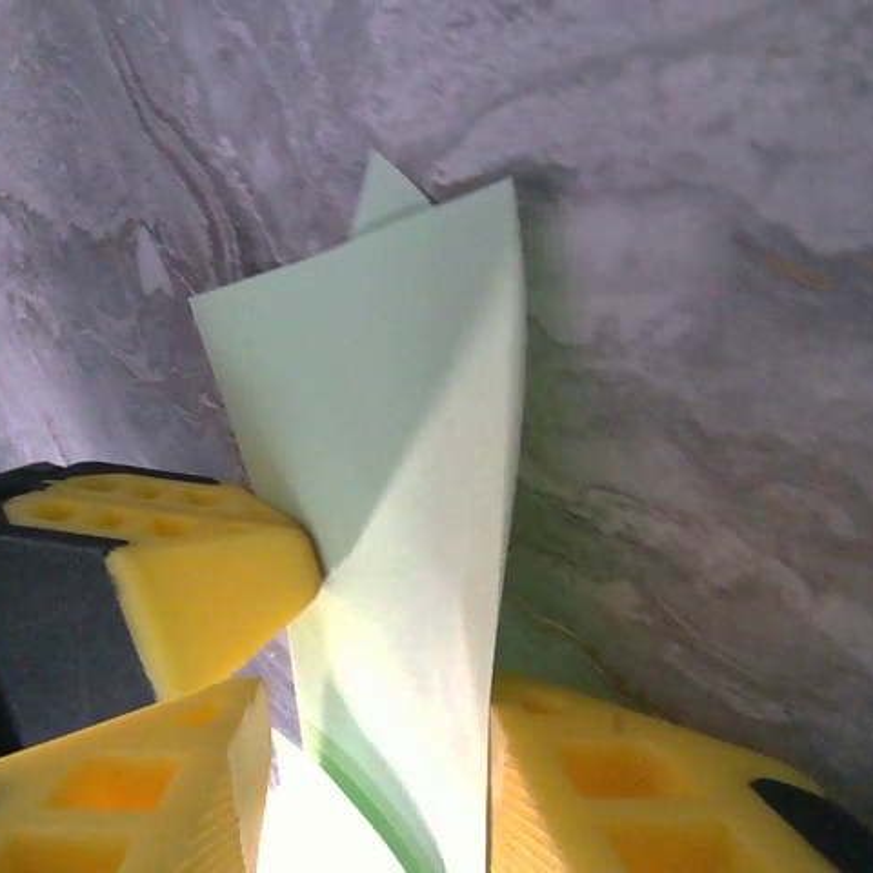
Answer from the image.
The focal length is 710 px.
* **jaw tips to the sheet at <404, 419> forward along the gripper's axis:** 30 mm.
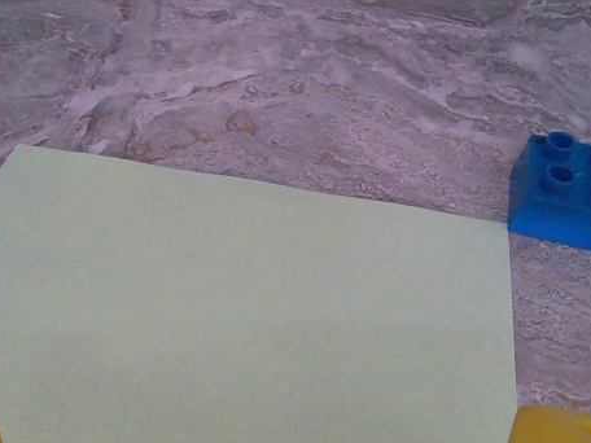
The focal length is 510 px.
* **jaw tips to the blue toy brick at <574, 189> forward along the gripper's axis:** 91 mm.
